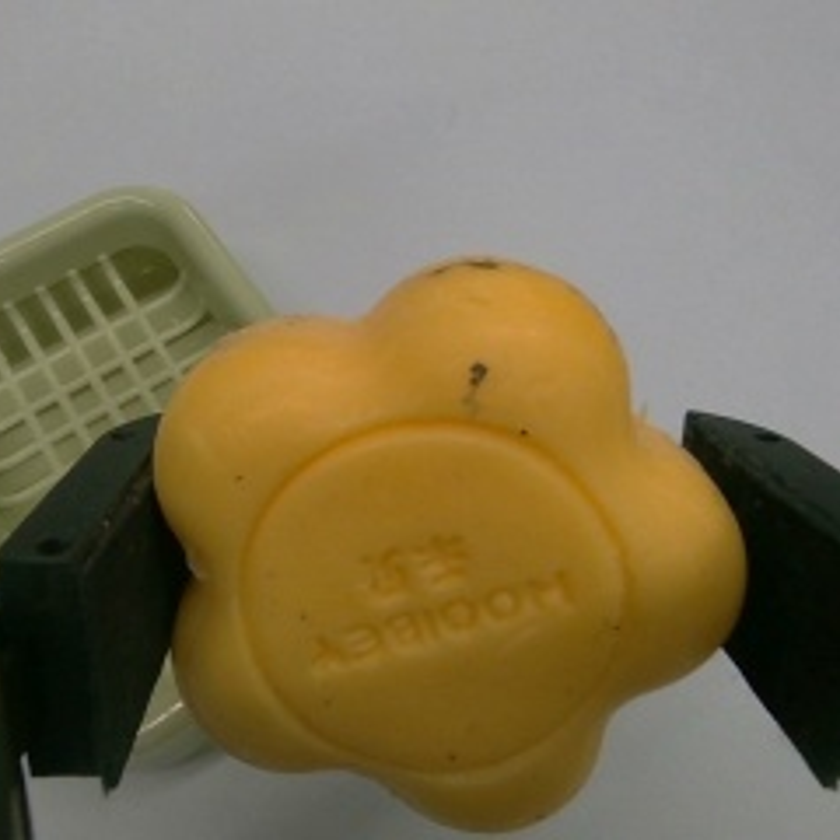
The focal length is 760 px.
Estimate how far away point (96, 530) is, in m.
0.070
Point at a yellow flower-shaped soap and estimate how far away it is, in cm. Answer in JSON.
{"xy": [460, 537], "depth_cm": 6.8}
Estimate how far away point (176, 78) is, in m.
0.250
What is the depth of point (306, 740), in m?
0.073
